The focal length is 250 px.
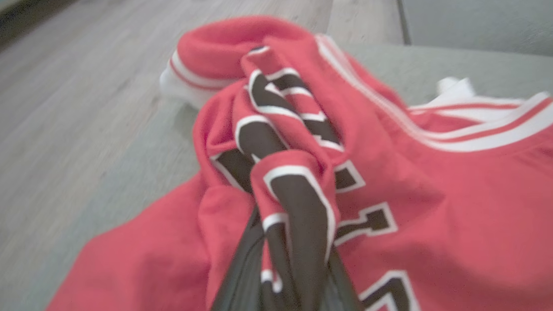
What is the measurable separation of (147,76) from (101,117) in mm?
208

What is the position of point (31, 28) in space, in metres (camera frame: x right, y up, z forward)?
(-1.155, 0.603, 1.166)

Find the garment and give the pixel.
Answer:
[466,197]

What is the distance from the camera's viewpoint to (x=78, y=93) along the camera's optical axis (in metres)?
0.84

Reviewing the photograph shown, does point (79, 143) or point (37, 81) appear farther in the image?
point (37, 81)

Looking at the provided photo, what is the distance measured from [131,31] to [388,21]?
106.8 centimetres

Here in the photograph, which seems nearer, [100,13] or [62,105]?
[62,105]

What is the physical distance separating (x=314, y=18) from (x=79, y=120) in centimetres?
93.7

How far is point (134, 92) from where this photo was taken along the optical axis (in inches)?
32.30

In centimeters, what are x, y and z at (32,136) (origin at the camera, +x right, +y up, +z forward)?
(-73.1, 5.9, 73.6)

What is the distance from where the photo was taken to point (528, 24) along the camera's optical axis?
12.47 inches

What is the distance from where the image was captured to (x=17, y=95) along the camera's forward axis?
0.86 m

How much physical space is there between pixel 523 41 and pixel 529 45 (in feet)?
0.03

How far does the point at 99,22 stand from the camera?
1.14 meters

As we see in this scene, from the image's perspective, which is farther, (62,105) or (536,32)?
(62,105)

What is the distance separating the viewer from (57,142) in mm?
713

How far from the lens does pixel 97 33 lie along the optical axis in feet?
3.53

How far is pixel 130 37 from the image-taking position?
40.78 inches

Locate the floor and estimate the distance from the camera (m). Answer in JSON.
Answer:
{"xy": [65, 82], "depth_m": 0.884}
